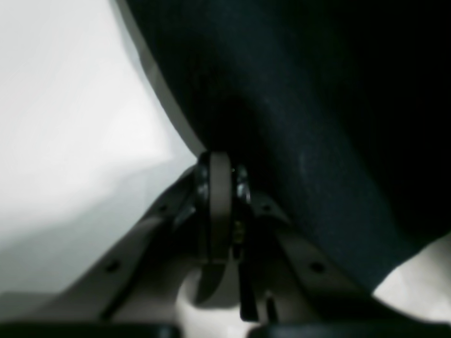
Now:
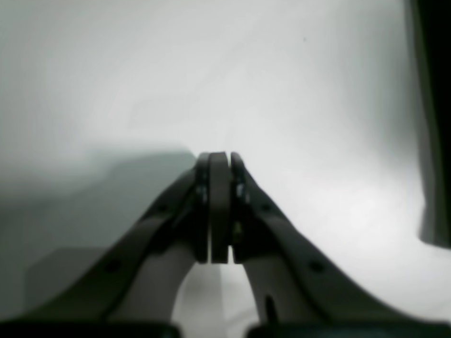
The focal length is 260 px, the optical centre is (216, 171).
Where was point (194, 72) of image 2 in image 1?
out of view
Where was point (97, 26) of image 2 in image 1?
out of view
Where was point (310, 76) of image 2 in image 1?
out of view
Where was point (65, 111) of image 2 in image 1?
out of view
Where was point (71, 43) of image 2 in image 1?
out of view
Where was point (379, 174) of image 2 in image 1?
hidden
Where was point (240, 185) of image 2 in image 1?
on the gripper
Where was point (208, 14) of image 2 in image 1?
out of view
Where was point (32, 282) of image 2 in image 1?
out of view
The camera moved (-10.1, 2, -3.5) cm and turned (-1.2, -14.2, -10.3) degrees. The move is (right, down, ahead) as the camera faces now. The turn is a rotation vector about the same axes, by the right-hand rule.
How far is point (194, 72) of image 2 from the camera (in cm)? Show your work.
In image 1: out of view, so can't triangulate
Depth by eye ≈ 14.1 cm
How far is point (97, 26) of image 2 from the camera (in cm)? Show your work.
In image 1: out of view, so can't triangulate
Depth by eye ≈ 13.9 cm
